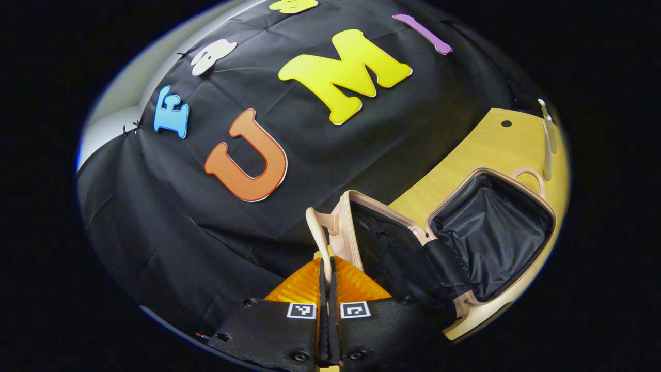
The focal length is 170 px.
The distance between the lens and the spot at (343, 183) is 0.53 metres.
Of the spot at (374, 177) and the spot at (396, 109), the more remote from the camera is the spot at (374, 177).
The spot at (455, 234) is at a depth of 0.28 metres.
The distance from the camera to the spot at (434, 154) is 0.49 metres.
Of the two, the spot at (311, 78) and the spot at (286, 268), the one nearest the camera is the spot at (311, 78).
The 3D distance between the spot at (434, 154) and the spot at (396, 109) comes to 0.22 metres.
